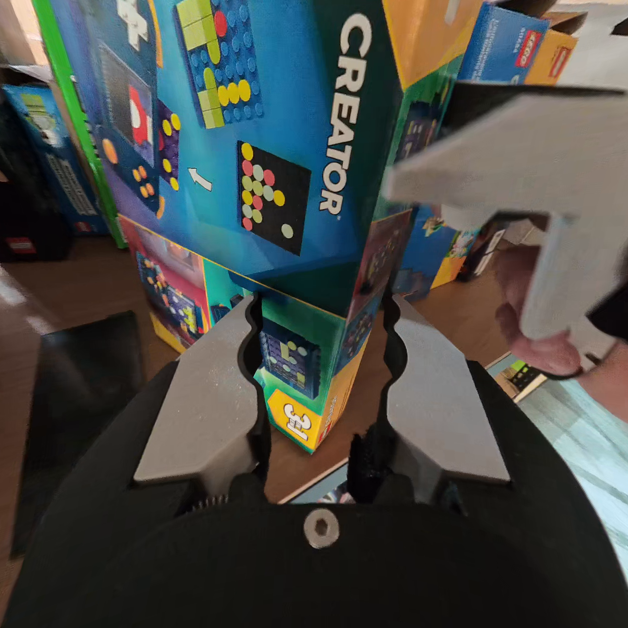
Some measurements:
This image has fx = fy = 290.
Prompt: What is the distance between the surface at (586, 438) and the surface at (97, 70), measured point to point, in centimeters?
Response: approximately 237.3cm

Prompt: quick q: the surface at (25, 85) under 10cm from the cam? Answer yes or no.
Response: no

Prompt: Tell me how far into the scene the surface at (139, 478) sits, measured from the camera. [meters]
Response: approximately 0.060m

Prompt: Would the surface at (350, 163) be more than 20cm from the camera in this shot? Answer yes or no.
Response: no

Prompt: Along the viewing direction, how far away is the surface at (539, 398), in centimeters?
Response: approximately 178.4cm

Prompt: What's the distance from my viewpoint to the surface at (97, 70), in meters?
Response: approximately 0.144m

